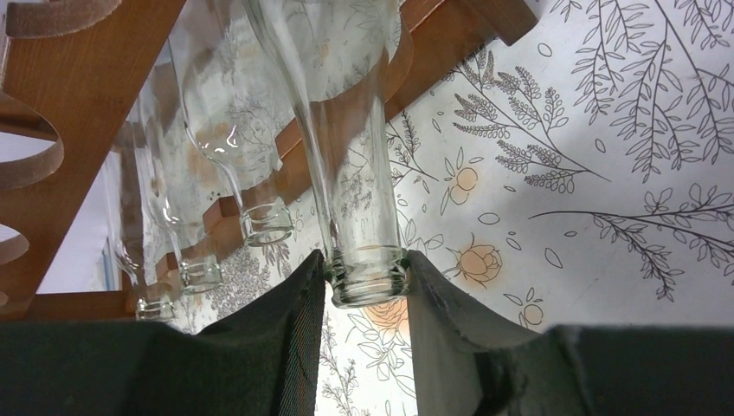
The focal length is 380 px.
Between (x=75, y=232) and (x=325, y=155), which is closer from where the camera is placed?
(x=325, y=155)

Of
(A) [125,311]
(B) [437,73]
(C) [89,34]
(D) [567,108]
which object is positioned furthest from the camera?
(A) [125,311]

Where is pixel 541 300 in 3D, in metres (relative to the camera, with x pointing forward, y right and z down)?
(0.144, 0.066, 0.034)

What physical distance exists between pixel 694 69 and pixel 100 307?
0.454 m

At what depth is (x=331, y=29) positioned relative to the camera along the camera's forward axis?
5.16 inches

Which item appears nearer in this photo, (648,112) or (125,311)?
(648,112)

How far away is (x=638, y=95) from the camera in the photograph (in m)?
0.129

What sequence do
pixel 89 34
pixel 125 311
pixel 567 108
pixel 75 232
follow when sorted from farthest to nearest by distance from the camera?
1. pixel 75 232
2. pixel 125 311
3. pixel 567 108
4. pixel 89 34

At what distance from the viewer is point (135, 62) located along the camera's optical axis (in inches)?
5.08

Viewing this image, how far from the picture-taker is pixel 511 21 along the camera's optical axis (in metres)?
0.152

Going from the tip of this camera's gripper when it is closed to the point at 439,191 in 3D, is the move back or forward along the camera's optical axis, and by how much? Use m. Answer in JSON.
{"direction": "forward", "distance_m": 0.032}

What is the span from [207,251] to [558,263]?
0.797 feet

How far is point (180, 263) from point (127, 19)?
207 millimetres

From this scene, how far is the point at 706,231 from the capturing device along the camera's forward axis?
114 mm

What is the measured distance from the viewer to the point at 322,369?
22.5 cm

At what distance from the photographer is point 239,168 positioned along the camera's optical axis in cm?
22.5

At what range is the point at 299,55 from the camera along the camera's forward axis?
13.0 centimetres

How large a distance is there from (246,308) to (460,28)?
137mm

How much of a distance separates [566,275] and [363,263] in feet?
0.253

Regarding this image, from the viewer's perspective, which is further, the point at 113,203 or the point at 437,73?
the point at 113,203

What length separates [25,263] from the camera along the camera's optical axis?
23.1cm

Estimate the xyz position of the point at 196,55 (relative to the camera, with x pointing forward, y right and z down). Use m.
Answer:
(0.235, -0.110, -0.099)

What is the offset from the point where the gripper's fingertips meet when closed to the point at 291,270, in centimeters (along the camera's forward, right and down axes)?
(10.8, -5.4, 2.2)

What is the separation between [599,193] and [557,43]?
0.209 feet

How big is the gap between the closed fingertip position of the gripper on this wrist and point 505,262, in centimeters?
5.8

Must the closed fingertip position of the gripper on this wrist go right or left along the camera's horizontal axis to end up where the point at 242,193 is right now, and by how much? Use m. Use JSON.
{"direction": "left", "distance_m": 0.076}

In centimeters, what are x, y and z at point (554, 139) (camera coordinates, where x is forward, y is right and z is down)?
(14.7, 7.3, -2.9)
